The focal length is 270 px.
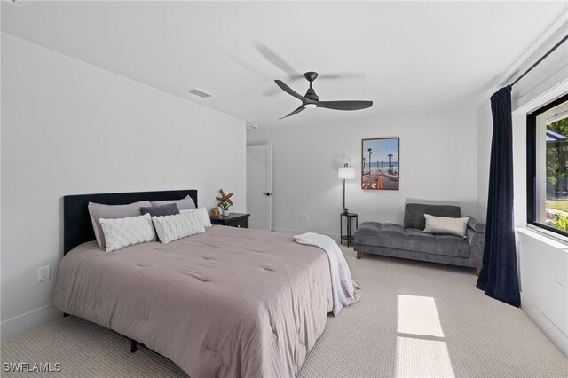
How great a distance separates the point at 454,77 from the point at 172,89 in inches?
133

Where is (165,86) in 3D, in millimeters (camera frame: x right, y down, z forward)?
(-1477, -1278, 3309)

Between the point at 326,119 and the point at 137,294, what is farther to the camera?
the point at 326,119

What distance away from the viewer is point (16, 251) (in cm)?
225

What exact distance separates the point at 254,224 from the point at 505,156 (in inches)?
184

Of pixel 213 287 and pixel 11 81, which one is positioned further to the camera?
pixel 11 81

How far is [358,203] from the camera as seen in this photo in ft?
17.2

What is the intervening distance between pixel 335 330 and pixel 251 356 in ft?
3.81

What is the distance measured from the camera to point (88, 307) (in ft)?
6.94

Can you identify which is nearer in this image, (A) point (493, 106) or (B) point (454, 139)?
(A) point (493, 106)

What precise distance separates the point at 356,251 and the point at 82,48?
4.22 meters

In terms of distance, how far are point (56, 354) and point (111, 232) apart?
3.14 ft

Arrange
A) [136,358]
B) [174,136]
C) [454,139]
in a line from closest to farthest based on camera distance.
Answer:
[136,358], [174,136], [454,139]

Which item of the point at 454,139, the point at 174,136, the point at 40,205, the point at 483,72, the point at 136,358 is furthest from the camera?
the point at 454,139

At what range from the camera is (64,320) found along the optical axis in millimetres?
2455

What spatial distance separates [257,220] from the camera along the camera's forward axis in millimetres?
6137

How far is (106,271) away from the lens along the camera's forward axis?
2051 millimetres

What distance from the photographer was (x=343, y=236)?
5.18 meters

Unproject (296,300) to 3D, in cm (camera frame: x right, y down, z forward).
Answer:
(9, 76, 182)

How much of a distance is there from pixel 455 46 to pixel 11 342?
14.5ft

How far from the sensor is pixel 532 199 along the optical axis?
2.91 meters

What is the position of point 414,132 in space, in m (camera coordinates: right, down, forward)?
(2.33, -1.01, 4.77)

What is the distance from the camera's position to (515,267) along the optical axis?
2729 millimetres
